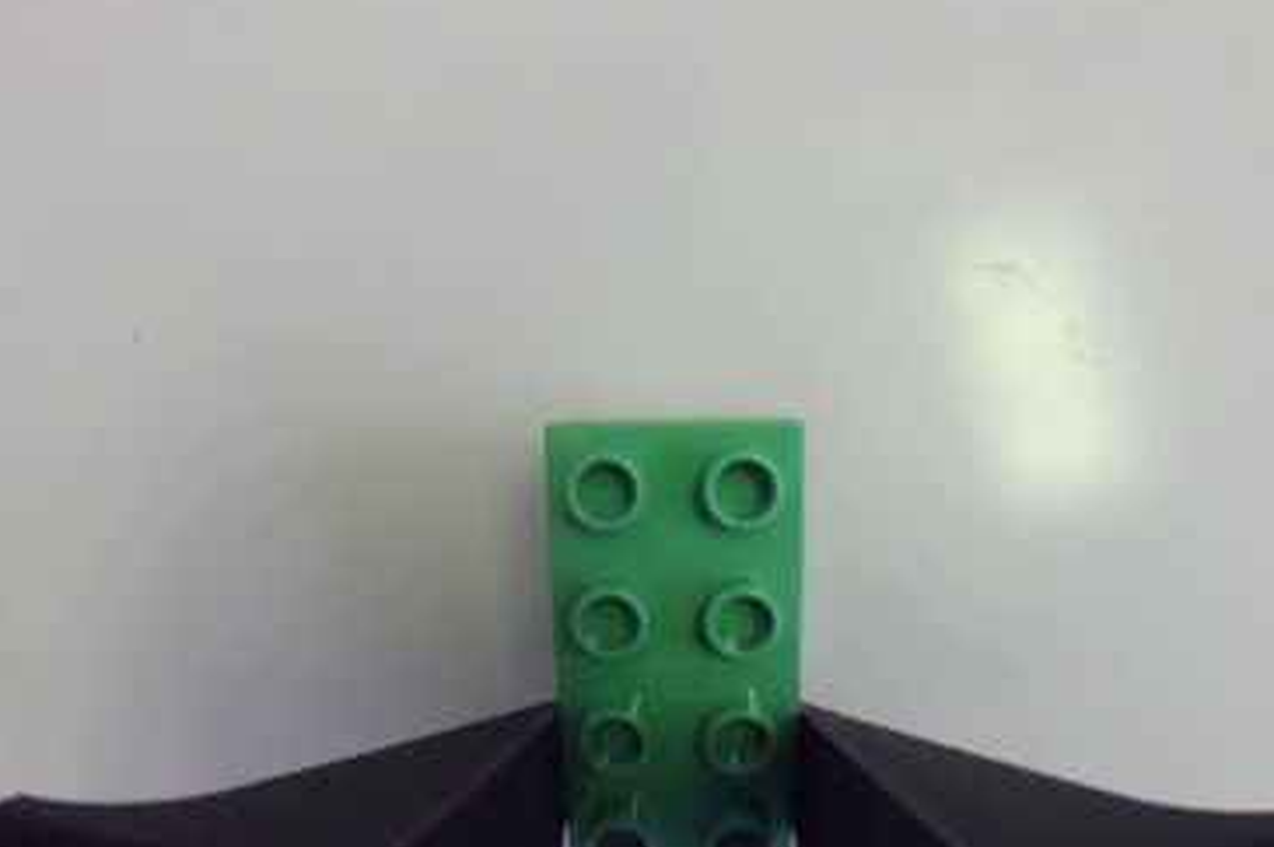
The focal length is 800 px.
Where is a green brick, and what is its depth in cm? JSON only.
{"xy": [677, 512], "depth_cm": 10.4}
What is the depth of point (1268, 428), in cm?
11.9
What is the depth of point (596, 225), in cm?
12.9
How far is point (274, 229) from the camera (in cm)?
13.4
